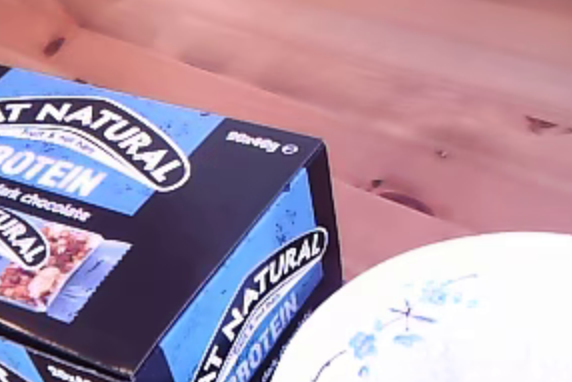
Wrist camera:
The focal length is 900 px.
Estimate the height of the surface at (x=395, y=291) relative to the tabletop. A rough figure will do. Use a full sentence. Measured up from the tabletop, the surface at (x=395, y=291) is at 29 mm.
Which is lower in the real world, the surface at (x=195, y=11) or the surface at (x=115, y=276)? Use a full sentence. Of the surface at (x=195, y=11) and the surface at (x=115, y=276), the surface at (x=195, y=11) is lower.
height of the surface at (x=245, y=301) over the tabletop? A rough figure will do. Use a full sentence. The surface at (x=245, y=301) is 62 mm above the tabletop.
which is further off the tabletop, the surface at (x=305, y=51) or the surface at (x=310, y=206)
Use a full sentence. Of the surface at (x=305, y=51) and the surface at (x=310, y=206), the surface at (x=310, y=206) is higher.
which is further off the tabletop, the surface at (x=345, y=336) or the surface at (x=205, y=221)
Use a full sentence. Of the surface at (x=345, y=336) and the surface at (x=205, y=221), the surface at (x=205, y=221) is higher.
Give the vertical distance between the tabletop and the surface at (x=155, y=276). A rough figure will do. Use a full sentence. The surface at (x=155, y=276) is 91 mm above the tabletop.
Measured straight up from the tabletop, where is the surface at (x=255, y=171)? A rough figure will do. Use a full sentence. Measured up from the tabletop, the surface at (x=255, y=171) is at 89 mm.
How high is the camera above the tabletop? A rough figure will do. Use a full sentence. The camera is 324 mm above the tabletop.
